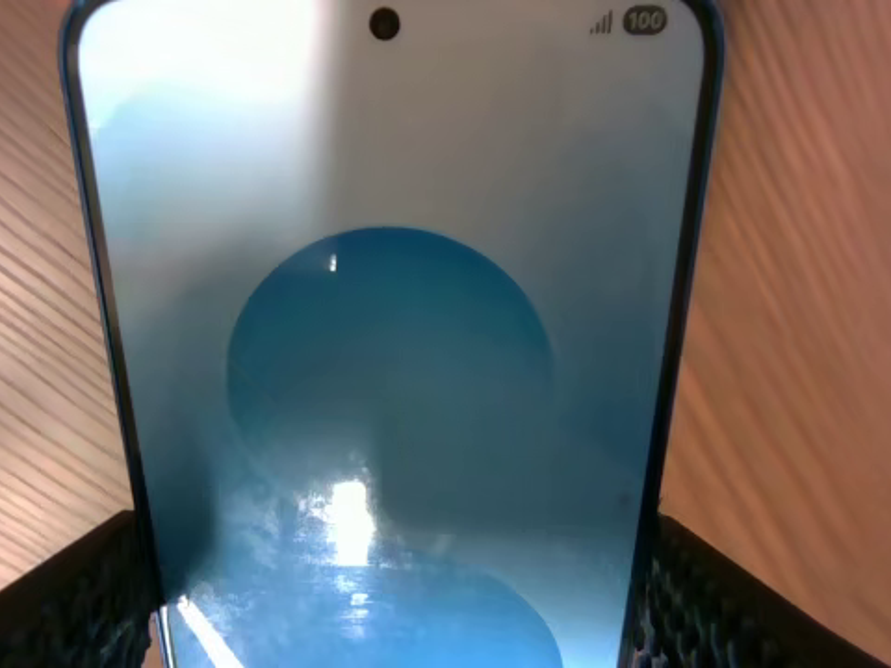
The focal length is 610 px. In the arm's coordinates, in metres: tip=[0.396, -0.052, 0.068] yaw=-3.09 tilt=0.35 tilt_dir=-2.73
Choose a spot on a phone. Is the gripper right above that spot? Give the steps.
Phone: pixel (394, 175)
Spot straight below the gripper: (396, 548)
Error right in the image ~ -0.002 m
Error up in the image ~ 0.057 m
Image right, in the arm's axes = (cos(yaw), sin(yaw)) = (cos(-3.09), sin(-3.09)) = (-0.999, -0.052)
Image up, in the arm's axes = (-sin(yaw), cos(yaw)) = (0.052, -0.999)
Move = error right * image right + error up * image up = -0.002 * (-0.999, -0.052) + 0.057 * (0.052, -0.999) = (0.005, -0.057) m
Goal = tip + move = (0.396, -0.052) + (0.005, -0.057) = (0.401, -0.109) m
Distance to move = sqrt(0.005**2 + (-0.057)**2) = 0.057 m
Lined up (within 0.02 m)? 0.057 >= 0.02, so no
